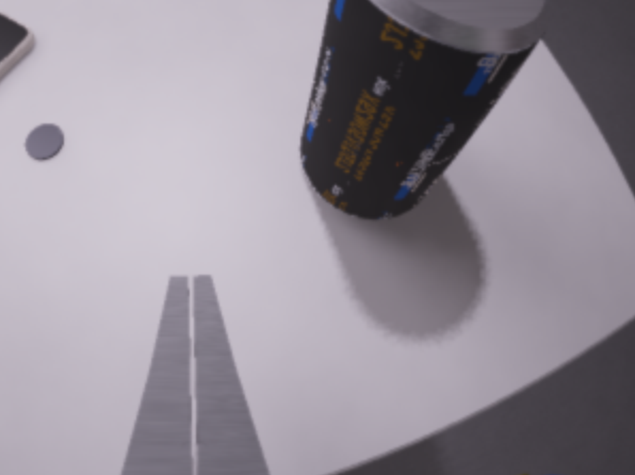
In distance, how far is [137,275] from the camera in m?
0.20

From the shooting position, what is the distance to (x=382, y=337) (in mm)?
210

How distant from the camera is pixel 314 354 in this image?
203 millimetres

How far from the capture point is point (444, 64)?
0.401 ft

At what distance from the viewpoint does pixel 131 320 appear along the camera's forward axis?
19.4cm

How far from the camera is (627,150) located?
1088 mm

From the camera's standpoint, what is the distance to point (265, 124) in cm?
23.4

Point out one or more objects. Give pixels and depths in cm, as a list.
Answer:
- can (414,50): 12.1 cm
- coin (45,141): 21.1 cm

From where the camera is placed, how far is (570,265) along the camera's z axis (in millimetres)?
236
